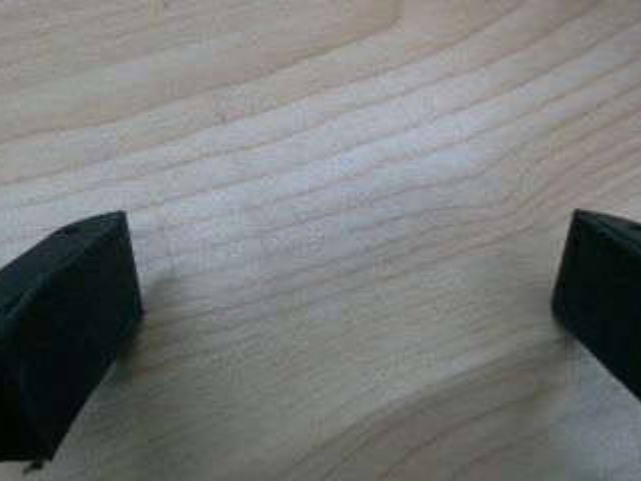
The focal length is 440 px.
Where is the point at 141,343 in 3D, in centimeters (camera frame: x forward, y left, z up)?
(10.3, 4.3, -2.5)

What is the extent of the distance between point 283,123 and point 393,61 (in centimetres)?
4.0

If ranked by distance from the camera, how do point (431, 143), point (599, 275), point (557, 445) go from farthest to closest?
point (431, 143) → point (557, 445) → point (599, 275)

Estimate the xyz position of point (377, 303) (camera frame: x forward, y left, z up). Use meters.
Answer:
(0.108, -0.014, -0.016)

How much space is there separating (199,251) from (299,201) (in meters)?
0.03

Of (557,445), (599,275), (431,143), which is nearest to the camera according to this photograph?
(599,275)

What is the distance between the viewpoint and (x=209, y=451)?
95 millimetres

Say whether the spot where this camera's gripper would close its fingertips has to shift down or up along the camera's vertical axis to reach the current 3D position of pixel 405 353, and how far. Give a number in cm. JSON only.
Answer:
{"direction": "down", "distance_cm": 2.5}

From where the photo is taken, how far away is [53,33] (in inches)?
5.21

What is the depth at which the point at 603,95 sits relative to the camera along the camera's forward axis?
0.13 metres

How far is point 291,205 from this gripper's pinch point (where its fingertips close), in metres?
0.02

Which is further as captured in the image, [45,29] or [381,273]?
[45,29]

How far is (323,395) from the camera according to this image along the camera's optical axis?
0.329ft

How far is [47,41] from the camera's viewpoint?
131 millimetres

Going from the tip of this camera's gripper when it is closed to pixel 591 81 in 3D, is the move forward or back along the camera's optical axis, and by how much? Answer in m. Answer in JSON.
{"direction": "forward", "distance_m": 0.022}

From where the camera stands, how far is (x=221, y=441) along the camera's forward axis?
96 millimetres

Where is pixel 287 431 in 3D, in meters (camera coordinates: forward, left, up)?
(0.098, 0.007, -0.043)

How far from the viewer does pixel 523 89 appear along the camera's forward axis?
132 mm

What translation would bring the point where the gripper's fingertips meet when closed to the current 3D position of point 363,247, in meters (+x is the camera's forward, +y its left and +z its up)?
(0.001, -0.002, 0.000)

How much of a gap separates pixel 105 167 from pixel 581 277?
11.7 centimetres

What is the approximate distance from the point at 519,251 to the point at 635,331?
44 mm

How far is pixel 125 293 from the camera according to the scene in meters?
0.08

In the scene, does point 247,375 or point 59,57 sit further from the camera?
point 59,57

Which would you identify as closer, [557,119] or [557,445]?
[557,445]

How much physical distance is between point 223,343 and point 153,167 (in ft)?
0.17

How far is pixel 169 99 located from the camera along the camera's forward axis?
0.13 metres

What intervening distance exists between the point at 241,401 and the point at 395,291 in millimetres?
45
